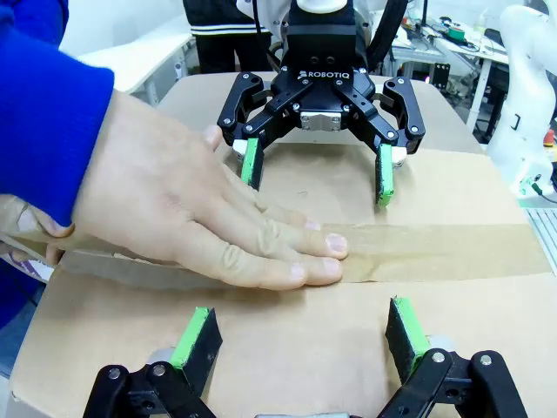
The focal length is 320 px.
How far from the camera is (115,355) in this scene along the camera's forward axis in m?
0.134

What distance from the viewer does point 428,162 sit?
0.820 feet

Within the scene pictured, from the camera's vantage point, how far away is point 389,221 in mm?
206

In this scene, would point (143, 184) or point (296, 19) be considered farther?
point (296, 19)

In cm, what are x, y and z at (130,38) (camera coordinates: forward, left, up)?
(177.7, 102.2, 120.6)

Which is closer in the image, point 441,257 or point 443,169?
point 441,257

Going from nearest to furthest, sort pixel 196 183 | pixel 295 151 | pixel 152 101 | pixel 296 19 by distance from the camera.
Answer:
pixel 196 183
pixel 296 19
pixel 295 151
pixel 152 101

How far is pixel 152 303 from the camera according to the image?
0.157 metres

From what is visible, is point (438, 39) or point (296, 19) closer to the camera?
point (296, 19)

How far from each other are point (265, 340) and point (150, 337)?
5.9cm

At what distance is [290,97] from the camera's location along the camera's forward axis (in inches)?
8.83

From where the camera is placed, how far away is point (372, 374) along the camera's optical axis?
0.441 feet

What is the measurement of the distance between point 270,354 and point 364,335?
0.049 m

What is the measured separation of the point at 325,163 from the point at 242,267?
0.139 metres

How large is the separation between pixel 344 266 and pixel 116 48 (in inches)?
53.00

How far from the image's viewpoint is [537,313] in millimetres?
136

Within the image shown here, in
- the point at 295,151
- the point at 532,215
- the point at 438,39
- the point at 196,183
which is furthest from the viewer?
the point at 438,39

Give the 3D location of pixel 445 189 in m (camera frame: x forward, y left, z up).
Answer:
(0.220, -0.128, 0.019)

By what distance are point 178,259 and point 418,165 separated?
0.207 metres

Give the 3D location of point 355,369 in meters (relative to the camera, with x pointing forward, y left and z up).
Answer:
(0.137, -0.037, -0.075)

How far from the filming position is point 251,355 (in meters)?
0.145

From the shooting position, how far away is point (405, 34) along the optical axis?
1.346m

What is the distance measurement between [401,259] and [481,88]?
5.790 feet
